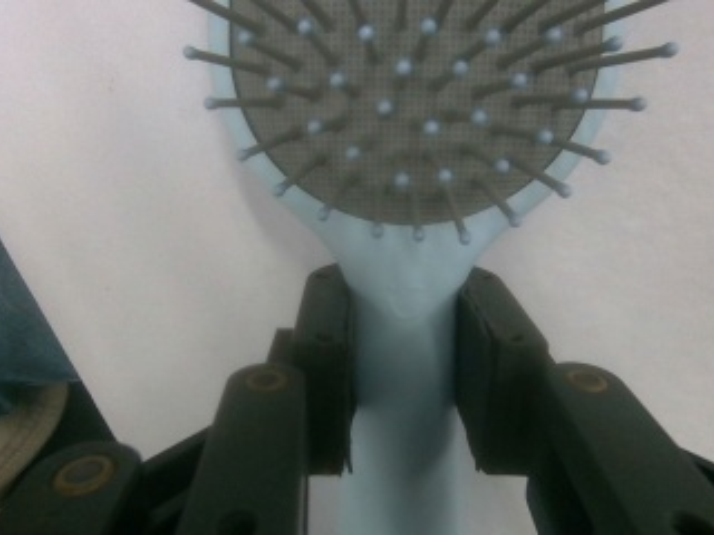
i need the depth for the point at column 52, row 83 11.2 cm.
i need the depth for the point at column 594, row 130 8.0 cm.
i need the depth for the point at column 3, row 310 19.1 cm.
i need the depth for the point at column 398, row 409 8.9 cm.
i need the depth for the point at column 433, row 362 8.9 cm.
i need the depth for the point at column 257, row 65 7.8 cm.
